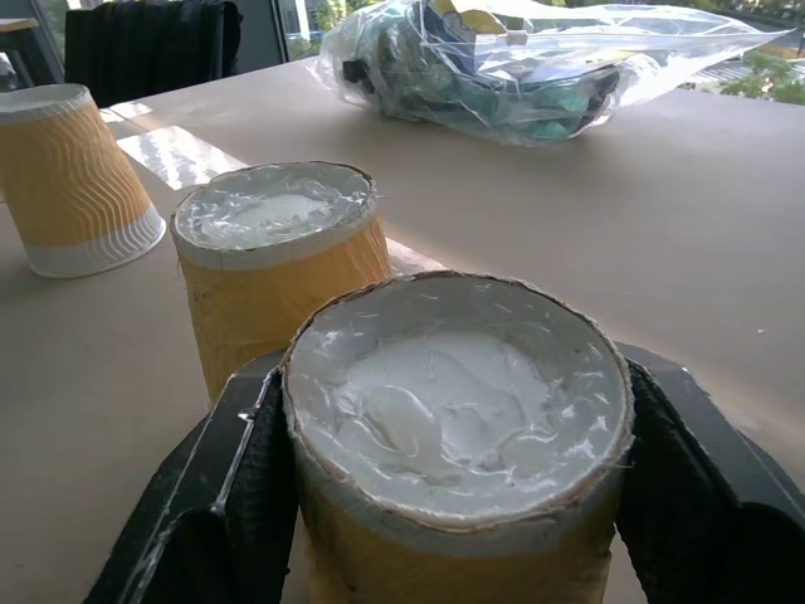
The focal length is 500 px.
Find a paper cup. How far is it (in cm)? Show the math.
Pixel: (84, 217)
Edges: (37, 87), (106, 268)
Size in the image = sqrt((106 - 37)^2 + (268 - 87)^2) = 194 px
Real size: about 9.6 cm
Depth = focal length * real size / size in the image = 500 * 9.6 / 194 = 24.7 cm
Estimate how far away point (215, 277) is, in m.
0.119
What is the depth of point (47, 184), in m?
0.240
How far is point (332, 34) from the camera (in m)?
0.432
